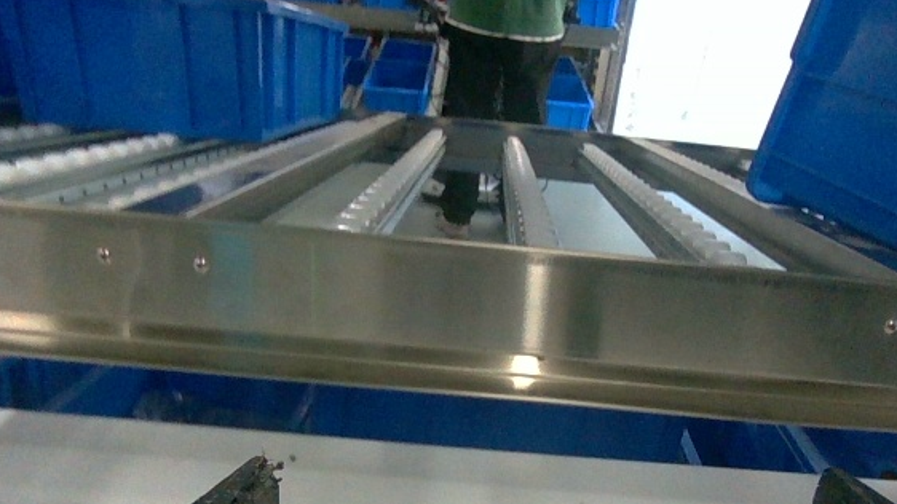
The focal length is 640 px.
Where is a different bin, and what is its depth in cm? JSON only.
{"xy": [187, 64], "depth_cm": 82.0}
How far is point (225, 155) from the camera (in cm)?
87.7
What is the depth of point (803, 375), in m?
0.392
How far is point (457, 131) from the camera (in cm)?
129.6
